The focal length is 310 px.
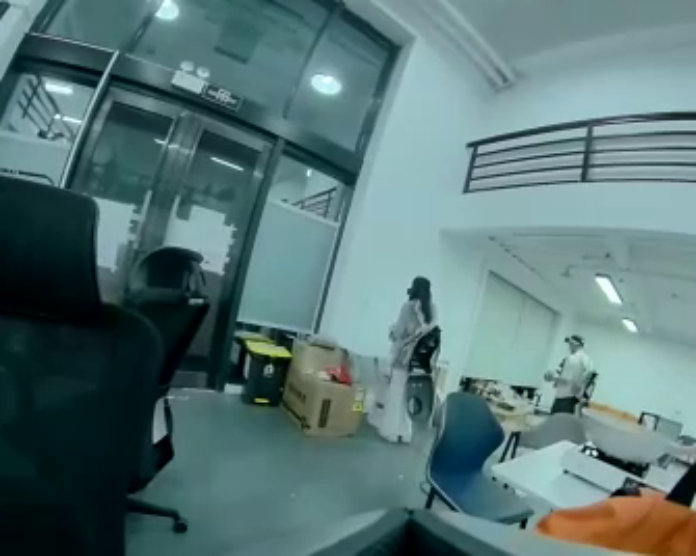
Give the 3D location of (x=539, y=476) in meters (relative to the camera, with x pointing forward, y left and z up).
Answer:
(0.647, -0.524, -0.534)

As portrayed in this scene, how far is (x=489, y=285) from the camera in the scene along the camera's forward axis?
186.24 inches

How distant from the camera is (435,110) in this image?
3.728m

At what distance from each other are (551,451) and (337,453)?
1.691 m

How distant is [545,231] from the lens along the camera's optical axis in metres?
2.837

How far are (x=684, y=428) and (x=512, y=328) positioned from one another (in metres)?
3.720

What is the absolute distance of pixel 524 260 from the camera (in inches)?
187.10

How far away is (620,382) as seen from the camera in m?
4.335

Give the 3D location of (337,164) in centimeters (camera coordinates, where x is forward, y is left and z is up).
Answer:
(343.4, 12.5, 121.4)

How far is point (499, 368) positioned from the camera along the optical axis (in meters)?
5.128

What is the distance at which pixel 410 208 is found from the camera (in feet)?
11.838

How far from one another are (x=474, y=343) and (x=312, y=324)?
2723 millimetres

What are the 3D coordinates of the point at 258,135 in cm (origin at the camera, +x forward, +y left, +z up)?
(303.2, 86.2, 137.2)

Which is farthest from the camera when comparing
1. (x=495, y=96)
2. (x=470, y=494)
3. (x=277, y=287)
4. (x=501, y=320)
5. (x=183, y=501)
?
(x=501, y=320)

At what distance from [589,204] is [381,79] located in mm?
2805

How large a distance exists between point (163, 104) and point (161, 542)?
3.154m

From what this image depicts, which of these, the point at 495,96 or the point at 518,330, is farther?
the point at 518,330

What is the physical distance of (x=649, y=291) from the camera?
3401 mm

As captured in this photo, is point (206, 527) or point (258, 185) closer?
point (206, 527)

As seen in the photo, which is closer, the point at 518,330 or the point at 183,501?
the point at 183,501

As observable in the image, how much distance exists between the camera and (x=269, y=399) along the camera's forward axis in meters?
2.832

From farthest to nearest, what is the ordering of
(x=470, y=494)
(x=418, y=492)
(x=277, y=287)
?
(x=277, y=287)
(x=418, y=492)
(x=470, y=494)

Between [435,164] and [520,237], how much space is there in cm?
148.9
